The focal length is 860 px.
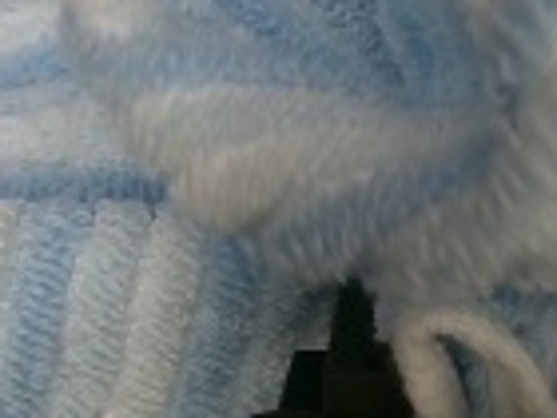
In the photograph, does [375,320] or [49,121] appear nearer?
[375,320]

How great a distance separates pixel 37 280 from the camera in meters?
0.105

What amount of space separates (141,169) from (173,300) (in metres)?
0.017

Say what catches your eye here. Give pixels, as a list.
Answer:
- towel [471,153]

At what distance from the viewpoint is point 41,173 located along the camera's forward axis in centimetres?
11.1

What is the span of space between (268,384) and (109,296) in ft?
0.069

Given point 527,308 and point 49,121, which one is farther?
point 49,121

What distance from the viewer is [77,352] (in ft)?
0.339

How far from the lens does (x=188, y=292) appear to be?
3.96 inches

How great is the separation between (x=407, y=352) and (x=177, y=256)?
34mm

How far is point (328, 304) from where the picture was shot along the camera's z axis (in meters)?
0.095

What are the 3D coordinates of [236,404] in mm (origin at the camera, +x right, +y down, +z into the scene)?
(-4, 22, 100)

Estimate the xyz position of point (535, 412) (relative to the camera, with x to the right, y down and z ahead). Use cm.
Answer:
(2.3, 1.8, 7.3)

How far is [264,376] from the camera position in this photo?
0.098 metres

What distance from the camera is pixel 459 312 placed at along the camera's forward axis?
0.078 m

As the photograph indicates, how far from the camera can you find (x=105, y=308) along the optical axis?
0.337ft
